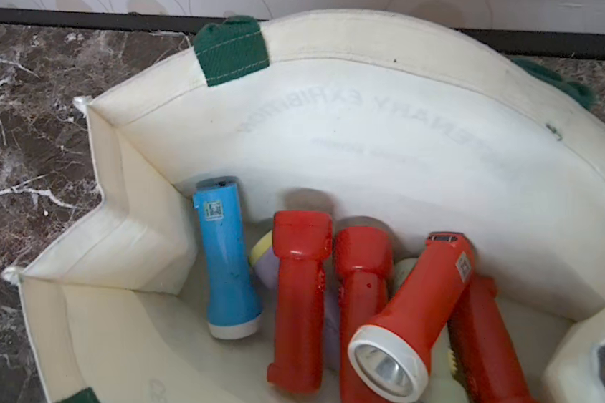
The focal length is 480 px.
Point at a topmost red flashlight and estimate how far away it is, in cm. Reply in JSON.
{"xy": [412, 323], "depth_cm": 29.8}
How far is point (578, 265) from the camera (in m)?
0.280
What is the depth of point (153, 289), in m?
0.401
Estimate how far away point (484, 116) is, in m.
0.248
